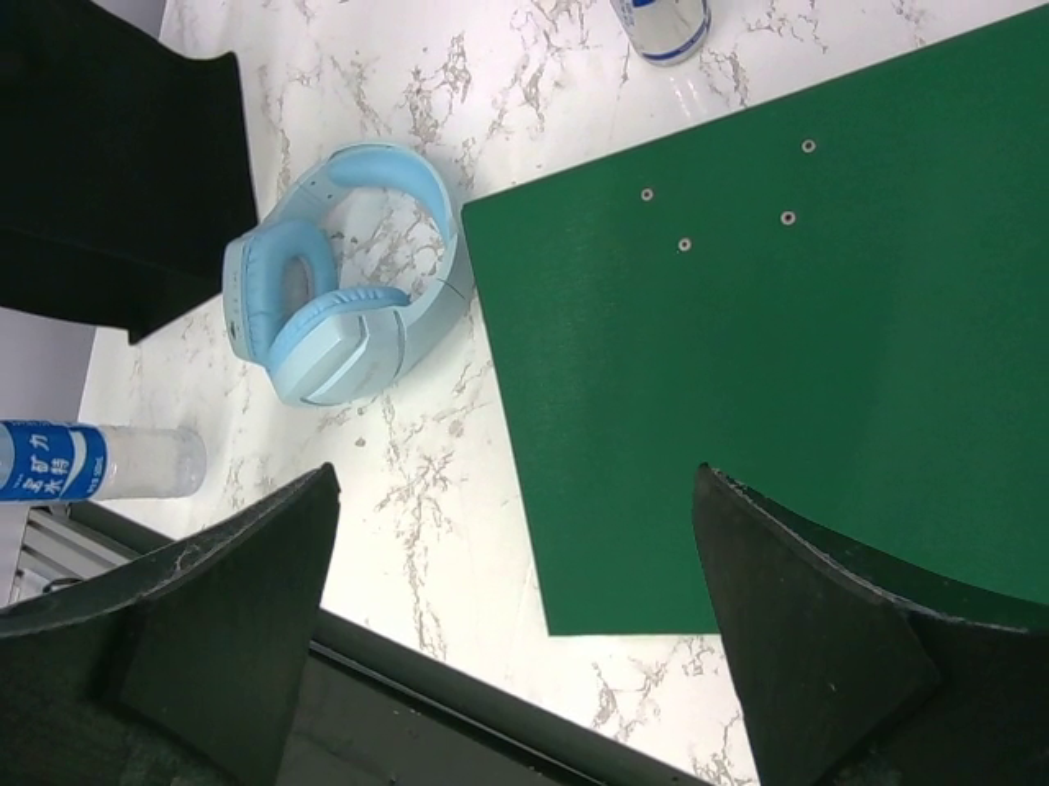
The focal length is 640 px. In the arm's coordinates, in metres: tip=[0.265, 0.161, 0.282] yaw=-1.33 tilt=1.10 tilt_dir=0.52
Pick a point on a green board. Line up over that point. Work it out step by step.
Green board: at (846, 356)
Where the gripper would land: (732, 492)
Offset right in the picture ≈ 0.069 m
Offset up in the picture ≈ 0.067 m
Picture right, in the arm's axes = (cos(yaw), sin(yaw)) = (cos(-1.33), sin(-1.33)) = (0.238, -0.971)
Picture up, in the arm's axes = (-sin(yaw), cos(yaw)) = (0.971, 0.238)
Move = offset right · picture right + offset up · picture up = 0.069 · (0.238, -0.971) + 0.067 · (0.971, 0.238) = (0.081, -0.051) m
Target = tip + move = (0.265, 0.161) + (0.081, -0.051) = (0.346, 0.110) m
Distance to move = √(0.081² + (-0.051)²) = 0.096 m
Lined up before moving (within 0.02 m)? 0.096 ≥ 0.02, so no
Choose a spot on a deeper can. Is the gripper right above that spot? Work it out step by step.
Deeper can: at (667, 31)
Where the gripper would land: (732, 492)
Offset right in the picture ≈ -0.012 m
Offset up in the picture ≈ 0.284 m
Picture right, in the arm's axes = (cos(yaw), sin(yaw)) = (cos(-1.33), sin(-1.33)) = (0.238, -0.971)
Picture up, in the arm's axes = (-sin(yaw), cos(yaw)) = (0.971, 0.238)
Move = offset right · picture right + offset up · picture up = -0.012 · (0.238, -0.971) + 0.284 · (0.971, 0.238) = (0.273, 0.079) m
Target = tip + move = (0.265, 0.161) + (0.273, 0.079) = (0.538, 0.240) m
Distance to move = √(0.273² + 0.079²) = 0.284 m
Lined up (within 0.02 m)? 0.284 ≥ 0.02, so no
